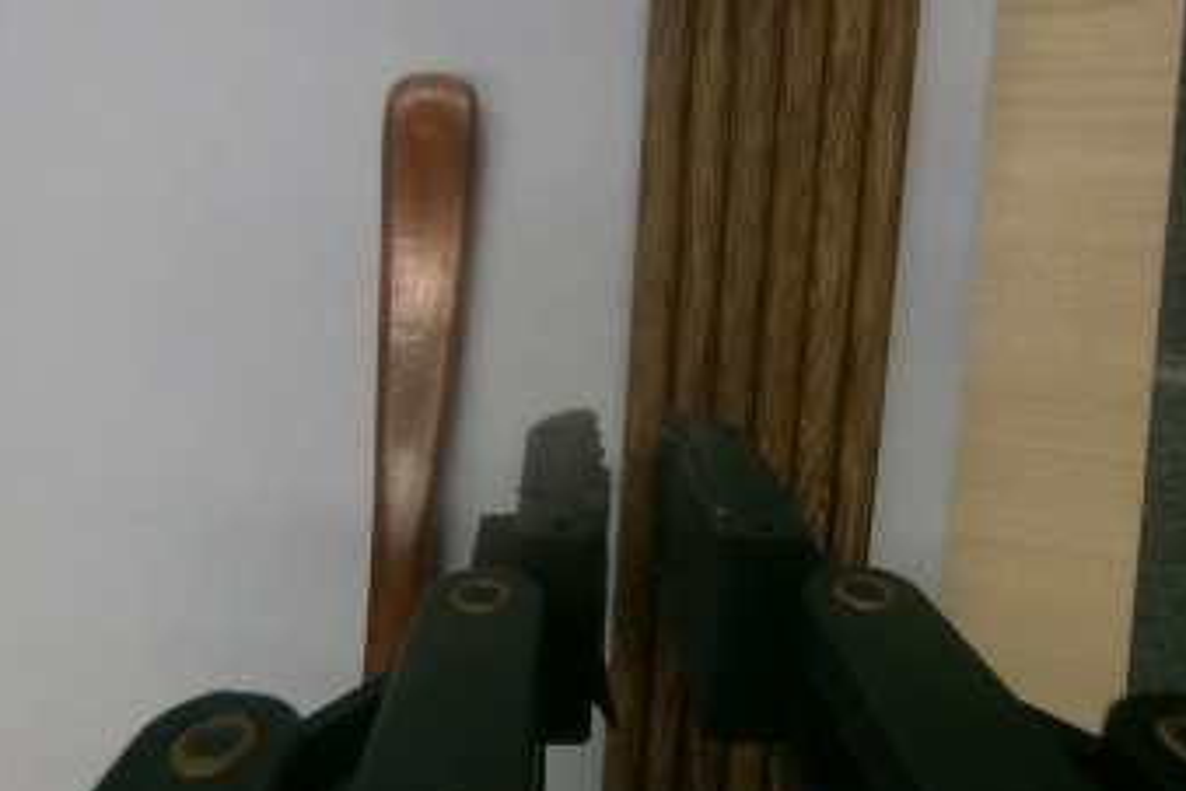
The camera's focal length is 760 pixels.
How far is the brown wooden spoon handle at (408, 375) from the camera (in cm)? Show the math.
Physical span ≈ 1.1 cm
Edges: (379, 374), (448, 378)
Span in the image = √((448 − 379)² + (378 − 374)²) = 69 px
Distance = focal length × physical span / span in the image = 760 × 1.1 / 69 = 12.1 cm
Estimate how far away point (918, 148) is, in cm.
12.3
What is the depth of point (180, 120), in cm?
13.4
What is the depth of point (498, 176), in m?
0.128
